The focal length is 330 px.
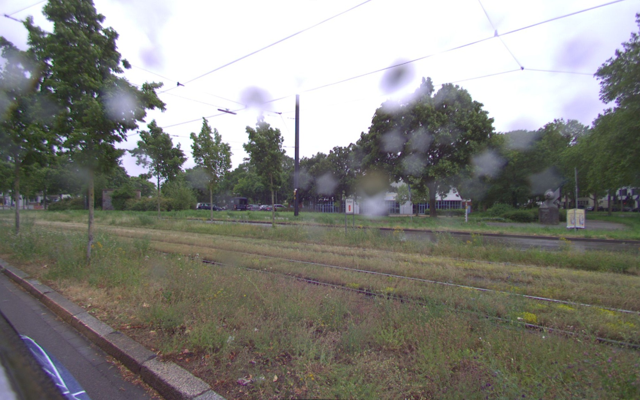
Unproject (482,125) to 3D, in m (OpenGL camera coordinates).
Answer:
(13.85, 5.87, -27.42)

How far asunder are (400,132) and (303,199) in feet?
106

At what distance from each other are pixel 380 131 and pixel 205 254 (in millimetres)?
26443

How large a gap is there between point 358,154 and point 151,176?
2169cm

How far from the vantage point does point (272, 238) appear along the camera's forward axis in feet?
47.6

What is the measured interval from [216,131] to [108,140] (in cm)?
1340

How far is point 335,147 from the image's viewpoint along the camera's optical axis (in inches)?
1835

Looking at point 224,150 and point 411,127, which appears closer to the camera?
point 224,150

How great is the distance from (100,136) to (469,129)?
2561 cm

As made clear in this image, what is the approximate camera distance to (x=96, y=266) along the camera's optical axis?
22.2ft

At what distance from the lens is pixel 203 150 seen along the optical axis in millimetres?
20359

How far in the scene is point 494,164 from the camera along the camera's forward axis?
29906 mm

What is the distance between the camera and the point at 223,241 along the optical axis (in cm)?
1226

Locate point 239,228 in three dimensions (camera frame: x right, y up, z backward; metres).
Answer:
(-3.78, -1.42, -16.61)

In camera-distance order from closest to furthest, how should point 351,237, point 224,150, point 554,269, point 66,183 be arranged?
point 554,269, point 351,237, point 224,150, point 66,183

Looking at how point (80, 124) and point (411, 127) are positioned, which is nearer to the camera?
point (80, 124)

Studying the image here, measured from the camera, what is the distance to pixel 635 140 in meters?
26.2

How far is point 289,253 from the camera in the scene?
32.3 feet

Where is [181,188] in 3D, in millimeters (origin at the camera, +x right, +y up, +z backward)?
(-19941, 1575, -49650)

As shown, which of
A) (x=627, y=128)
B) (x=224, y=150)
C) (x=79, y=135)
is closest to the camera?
(x=79, y=135)

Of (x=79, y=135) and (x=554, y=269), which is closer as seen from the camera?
(x=79, y=135)

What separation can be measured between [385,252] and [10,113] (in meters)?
13.4

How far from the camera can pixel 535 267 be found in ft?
24.8
